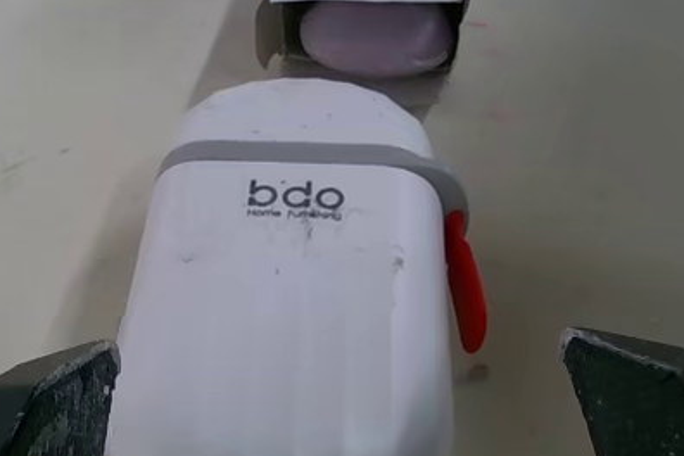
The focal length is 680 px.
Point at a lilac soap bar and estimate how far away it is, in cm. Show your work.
Location: (358, 38)
Endpoints: (301, 38), (452, 42)
Apparent size = √((452 - 301)² + (42 - 38)²) = 151 px
True size ≈ 4.8 cm
Distance from the camera = focal length · true size / apparent size = 680 · 4.8 / 151 = 21.6 cm
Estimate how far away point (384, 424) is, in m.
0.113
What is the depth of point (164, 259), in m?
0.135
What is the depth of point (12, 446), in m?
0.066
